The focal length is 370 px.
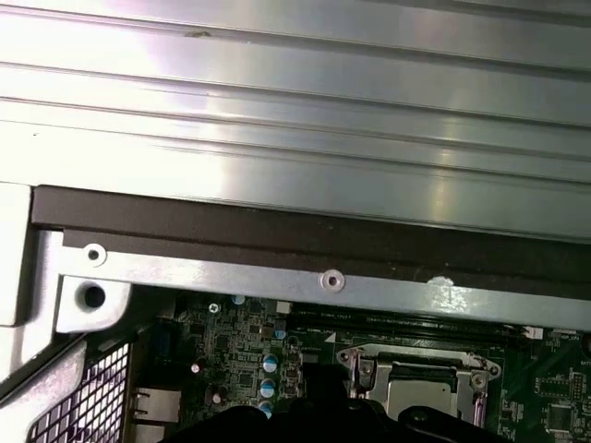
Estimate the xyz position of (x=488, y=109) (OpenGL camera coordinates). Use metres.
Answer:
(0.137, 0.083, -0.257)

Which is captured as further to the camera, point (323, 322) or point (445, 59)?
point (445, 59)

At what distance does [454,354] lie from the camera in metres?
0.22

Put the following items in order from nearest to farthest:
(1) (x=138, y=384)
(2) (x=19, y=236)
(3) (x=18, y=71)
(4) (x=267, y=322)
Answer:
(2) (x=19, y=236), (1) (x=138, y=384), (4) (x=267, y=322), (3) (x=18, y=71)

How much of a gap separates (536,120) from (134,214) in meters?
0.28

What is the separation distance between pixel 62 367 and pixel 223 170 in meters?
0.18

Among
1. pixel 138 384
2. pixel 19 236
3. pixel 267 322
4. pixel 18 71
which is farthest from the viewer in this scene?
pixel 18 71

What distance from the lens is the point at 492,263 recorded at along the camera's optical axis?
0.253ft

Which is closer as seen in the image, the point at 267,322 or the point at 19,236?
the point at 19,236

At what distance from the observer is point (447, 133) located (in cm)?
25.7

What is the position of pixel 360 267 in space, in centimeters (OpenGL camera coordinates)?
(1.4, -0.8, -7.7)

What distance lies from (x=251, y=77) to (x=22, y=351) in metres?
0.22

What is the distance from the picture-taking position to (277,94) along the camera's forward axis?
254 millimetres

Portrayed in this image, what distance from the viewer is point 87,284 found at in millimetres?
78

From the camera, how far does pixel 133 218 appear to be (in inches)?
2.98

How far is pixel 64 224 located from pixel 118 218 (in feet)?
0.04

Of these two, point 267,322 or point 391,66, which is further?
point 391,66

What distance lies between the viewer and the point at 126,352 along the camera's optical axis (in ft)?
0.60

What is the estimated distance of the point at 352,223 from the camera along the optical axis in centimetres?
7.7

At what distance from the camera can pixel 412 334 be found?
22.4 centimetres

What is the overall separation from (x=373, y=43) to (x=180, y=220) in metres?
0.23

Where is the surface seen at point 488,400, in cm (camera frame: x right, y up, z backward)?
(12.1, -10.8, -22.6)

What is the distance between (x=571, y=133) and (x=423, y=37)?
0.13m
